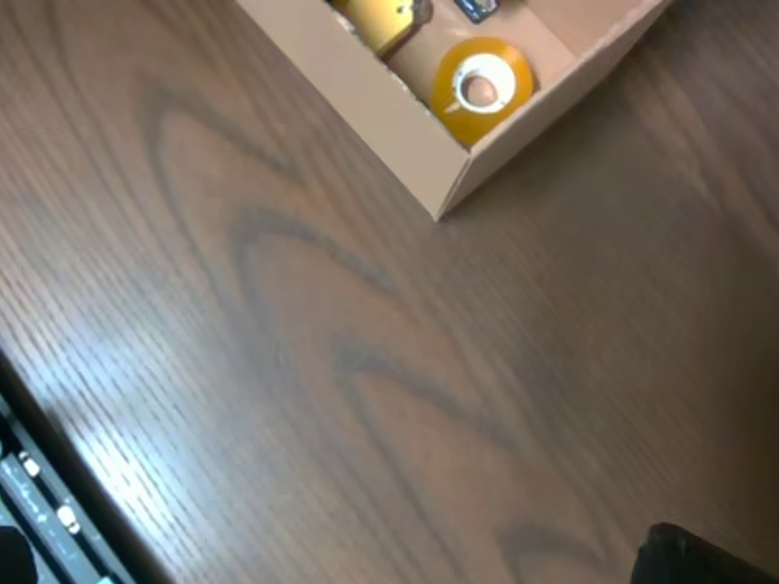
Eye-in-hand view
If you counted objects on each side of the photo's vertical midline, which side's count, left or right, would include the box located at (x=573, y=35)?
[1] right
[2] left
-> 1
Was the camera aimed too far left to have the box located at (x=573, y=35) centred?
[1] no
[2] yes
-> 2
Pick false or true: in the wrist camera view, the gripper is to the left of the tape roll located at (x=488, y=84).
[1] true
[2] false
-> 1
